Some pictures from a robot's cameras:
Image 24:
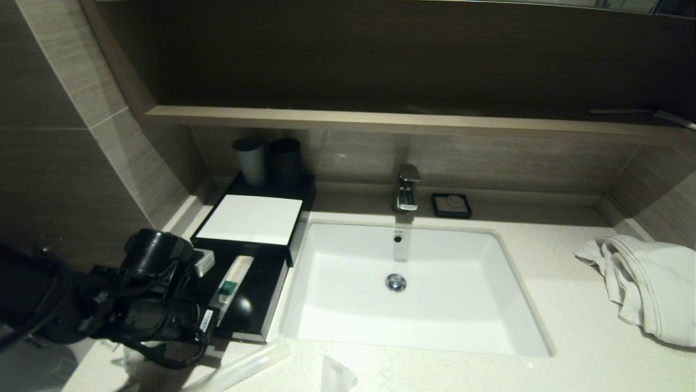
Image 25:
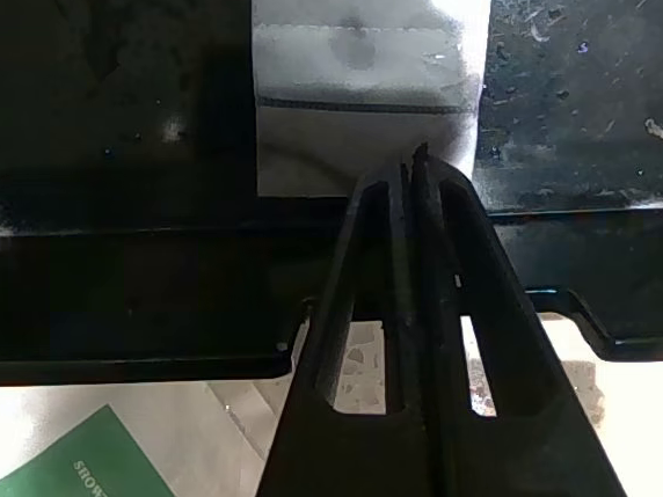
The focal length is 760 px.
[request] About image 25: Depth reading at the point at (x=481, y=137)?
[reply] Around 13.8 cm.
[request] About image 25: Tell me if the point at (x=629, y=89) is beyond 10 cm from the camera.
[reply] Yes.
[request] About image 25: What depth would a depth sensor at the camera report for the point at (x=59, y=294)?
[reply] Around 12.9 cm.
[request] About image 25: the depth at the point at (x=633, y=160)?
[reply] Around 13.9 cm.
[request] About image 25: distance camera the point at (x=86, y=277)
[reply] Around 13.3 cm.
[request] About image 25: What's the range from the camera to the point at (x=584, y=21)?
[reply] Around 12.9 cm.
